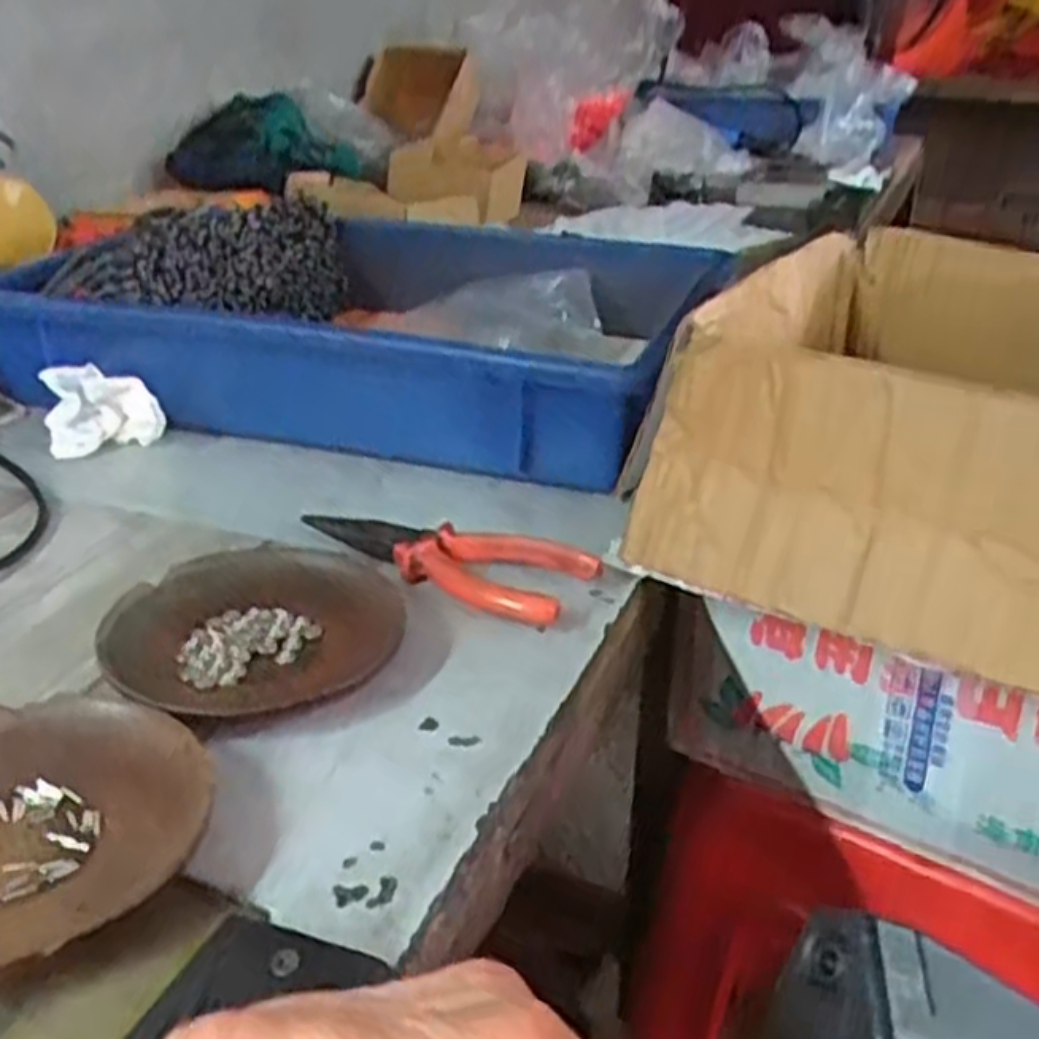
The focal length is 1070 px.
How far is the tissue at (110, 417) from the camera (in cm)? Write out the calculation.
Edges: (44, 419), (166, 419)
Real span across the line of sight ≈ 6.9 cm
Span in the image = 166 - 44 = 122 px
Distance from the camera = focal length × real span / span in the image = 1070 × 6.9 / 122 = 60.5 cm
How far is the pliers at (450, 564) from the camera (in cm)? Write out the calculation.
Edges: (302, 517), (600, 573)
Real span across the line of sight ≈ 13.6 cm
Span in the image = √((600 - 302)² + (573 - 517)²) = 303 px
Distance from the camera = focal length × real span / span in the image = 1070 × 13.6 / 303 = 48.0 cm
